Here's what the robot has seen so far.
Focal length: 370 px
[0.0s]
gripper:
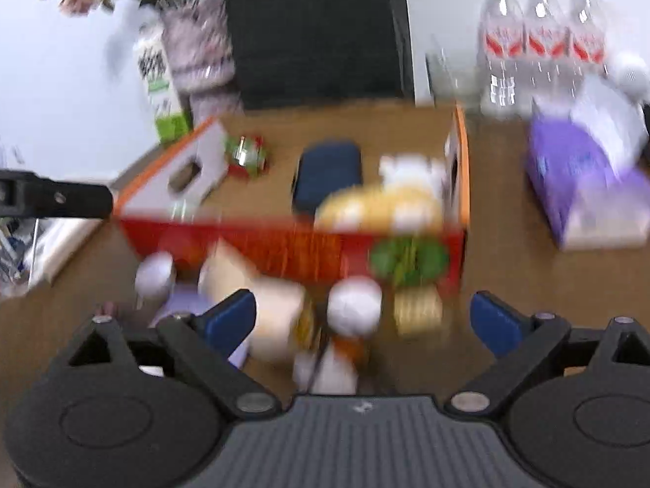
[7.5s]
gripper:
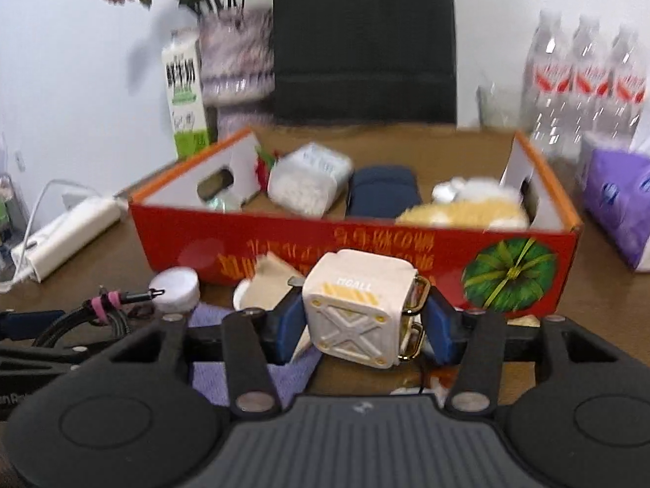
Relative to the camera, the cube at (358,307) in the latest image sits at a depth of 4.4 inches.
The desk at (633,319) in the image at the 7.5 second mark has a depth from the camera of 7.8 inches.
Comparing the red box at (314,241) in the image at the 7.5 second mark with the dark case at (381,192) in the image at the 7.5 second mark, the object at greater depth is the dark case.
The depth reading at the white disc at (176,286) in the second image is 9.3 inches.
